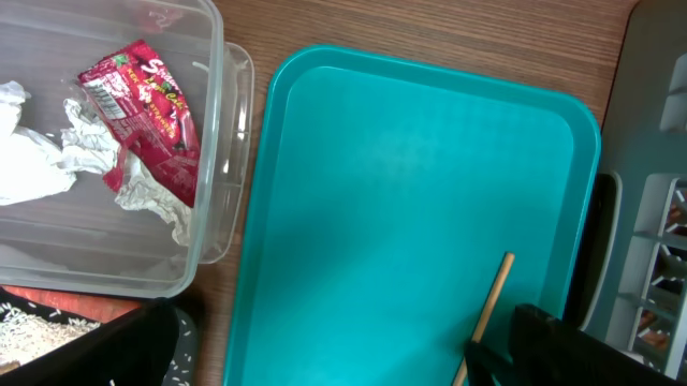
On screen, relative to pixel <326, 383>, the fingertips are higher.
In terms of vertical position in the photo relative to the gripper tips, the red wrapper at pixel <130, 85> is further up.
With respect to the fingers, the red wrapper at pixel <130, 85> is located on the left.
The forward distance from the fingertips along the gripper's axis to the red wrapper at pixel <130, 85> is 20.9 cm.
